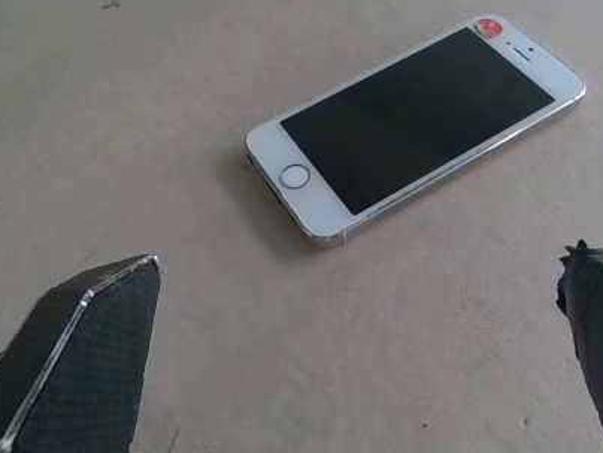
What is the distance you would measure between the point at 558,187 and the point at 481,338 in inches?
2.54

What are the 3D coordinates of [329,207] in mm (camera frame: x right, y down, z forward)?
(9, -6, 198)

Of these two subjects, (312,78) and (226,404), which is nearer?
(226,404)

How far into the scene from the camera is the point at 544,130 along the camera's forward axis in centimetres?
21.4

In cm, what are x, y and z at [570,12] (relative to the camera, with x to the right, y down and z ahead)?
(11.6, -9.2, 25.0)

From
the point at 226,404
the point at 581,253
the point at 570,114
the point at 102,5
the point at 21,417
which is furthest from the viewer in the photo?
the point at 102,5

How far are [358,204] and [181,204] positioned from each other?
65mm

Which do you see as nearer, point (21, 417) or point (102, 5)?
point (21, 417)

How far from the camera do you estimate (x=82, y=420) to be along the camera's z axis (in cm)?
7.1

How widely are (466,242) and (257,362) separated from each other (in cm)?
7.7

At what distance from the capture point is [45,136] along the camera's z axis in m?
0.238

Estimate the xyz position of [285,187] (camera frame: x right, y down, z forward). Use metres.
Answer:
(-0.005, -0.013, 0.204)

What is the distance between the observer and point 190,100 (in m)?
0.243

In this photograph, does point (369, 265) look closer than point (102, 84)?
Yes

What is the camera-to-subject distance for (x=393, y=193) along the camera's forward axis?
20.1 cm

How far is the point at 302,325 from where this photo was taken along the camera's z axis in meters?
0.182

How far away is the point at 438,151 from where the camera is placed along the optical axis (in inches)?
8.20

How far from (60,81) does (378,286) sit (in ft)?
0.555

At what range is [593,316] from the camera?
9.0cm

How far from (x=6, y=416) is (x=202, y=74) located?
21.1 cm

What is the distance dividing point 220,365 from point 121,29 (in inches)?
6.91

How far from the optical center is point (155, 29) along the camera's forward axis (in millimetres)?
272

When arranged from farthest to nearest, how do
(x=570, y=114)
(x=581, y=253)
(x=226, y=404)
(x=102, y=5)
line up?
(x=102, y=5) > (x=570, y=114) > (x=226, y=404) > (x=581, y=253)
